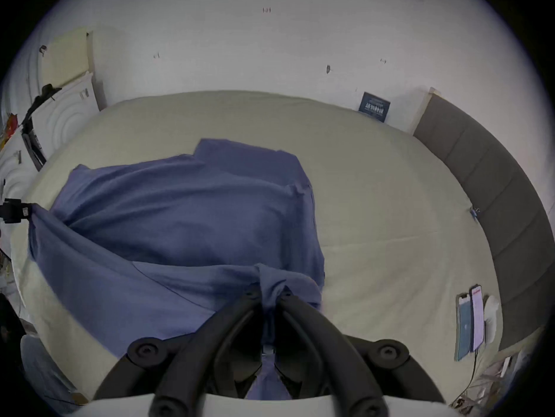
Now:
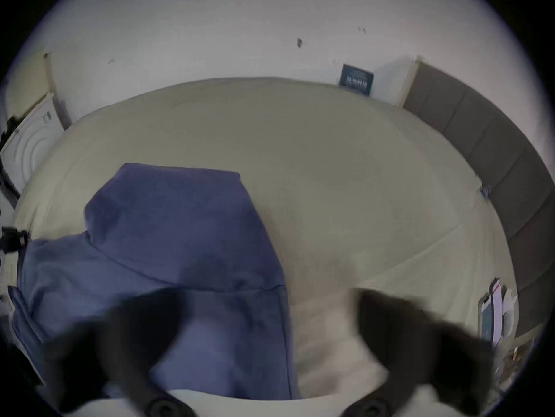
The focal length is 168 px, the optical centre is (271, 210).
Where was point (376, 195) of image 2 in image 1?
[366, 193]
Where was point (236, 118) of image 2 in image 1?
[275, 123]
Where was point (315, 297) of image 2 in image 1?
[322, 236]
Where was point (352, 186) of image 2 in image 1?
[351, 184]
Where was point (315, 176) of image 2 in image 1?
[328, 173]
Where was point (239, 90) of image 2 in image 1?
[274, 97]
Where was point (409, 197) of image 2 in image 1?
[390, 199]
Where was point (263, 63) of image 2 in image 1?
[298, 77]
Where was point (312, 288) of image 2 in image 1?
[321, 231]
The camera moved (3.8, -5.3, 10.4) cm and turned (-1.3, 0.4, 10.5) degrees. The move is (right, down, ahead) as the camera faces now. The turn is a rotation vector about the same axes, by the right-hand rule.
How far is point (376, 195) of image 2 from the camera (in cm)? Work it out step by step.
In image 1: (366, 193)
Lens distortion: too large to triangulate
Depth ≈ 18.5 cm
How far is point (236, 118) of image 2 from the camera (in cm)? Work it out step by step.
In image 1: (275, 123)
Lens distortion: too large to triangulate
Depth ≈ 32.9 cm
